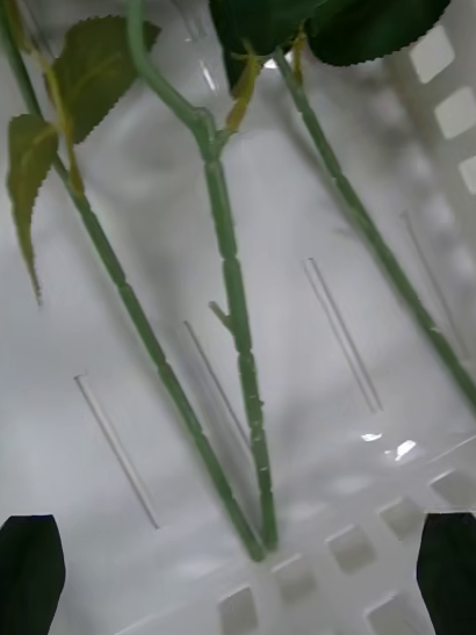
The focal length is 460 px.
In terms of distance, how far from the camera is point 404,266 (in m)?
0.201

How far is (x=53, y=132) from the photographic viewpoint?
0.460 feet

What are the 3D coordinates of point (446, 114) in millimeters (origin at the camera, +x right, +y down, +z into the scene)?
(85, -83, 183)

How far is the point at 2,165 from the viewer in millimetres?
176

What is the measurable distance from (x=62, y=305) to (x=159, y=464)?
7.7 centimetres

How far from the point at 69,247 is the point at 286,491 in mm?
136

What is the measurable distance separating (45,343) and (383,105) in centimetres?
17.6

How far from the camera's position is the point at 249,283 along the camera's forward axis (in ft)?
0.630

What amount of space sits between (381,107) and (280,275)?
86mm

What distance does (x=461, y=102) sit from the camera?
17.5 centimetres

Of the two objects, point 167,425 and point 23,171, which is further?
point 167,425

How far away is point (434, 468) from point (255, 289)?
11.2 centimetres

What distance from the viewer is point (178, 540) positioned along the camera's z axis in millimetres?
194

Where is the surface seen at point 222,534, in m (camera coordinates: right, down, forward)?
(-0.007, 0.092, 0.196)

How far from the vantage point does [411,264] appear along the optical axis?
20.2cm

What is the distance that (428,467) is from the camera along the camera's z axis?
0.205 m

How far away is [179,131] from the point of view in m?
0.186

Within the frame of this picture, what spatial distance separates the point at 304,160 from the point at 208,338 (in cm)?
8.6

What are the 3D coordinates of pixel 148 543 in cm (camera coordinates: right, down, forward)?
(-3.8, 9.5, 19.3)

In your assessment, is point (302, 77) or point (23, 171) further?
point (302, 77)

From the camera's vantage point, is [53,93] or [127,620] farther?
[127,620]
